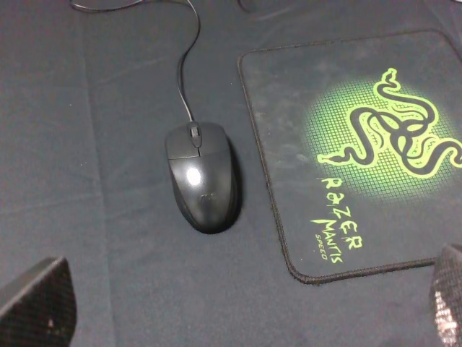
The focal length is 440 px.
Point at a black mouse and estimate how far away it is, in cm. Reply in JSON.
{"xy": [203, 173], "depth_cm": 37.7}
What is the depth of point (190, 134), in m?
0.41
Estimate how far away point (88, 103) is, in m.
0.46
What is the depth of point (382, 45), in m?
0.50
